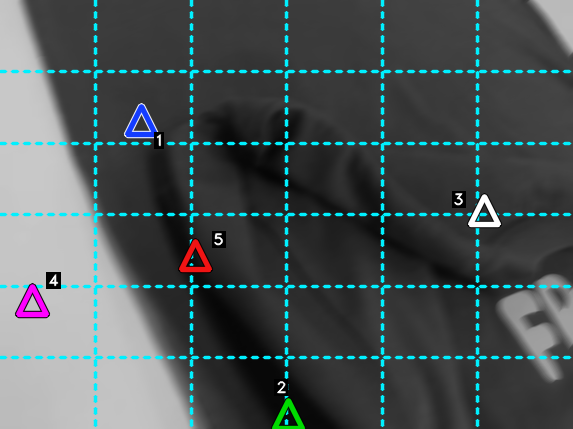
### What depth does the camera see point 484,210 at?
About 33.3 cm.

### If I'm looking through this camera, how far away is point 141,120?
About 25.3 cm.

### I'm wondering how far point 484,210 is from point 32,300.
About 25.6 cm.

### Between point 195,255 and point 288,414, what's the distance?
About 7.2 cm.

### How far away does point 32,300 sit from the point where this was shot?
About 18.8 cm.

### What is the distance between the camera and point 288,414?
About 20.2 cm.

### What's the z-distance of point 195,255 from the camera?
About 22.4 cm.

